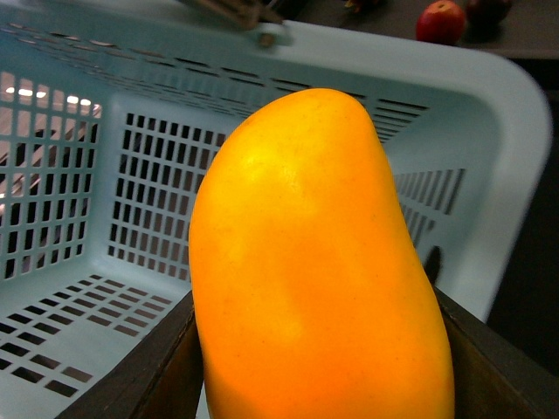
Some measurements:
How far away does the point at (x=438, y=327) sit from the point where this was shot?
Answer:
The range from the camera to the point at (x=438, y=327) is 0.072m.
Is a mango visible? Return a boolean.
Answer:
True
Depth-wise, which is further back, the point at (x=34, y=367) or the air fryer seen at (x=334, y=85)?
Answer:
The camera can't see the air fryer from here.
Could you work out the distance between the point at (x=327, y=167) and the point at (x=227, y=248)?
Answer:
A string stretched from the point at (x=327, y=167) to the point at (x=227, y=248) would measure 0.026m.
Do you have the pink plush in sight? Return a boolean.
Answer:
False
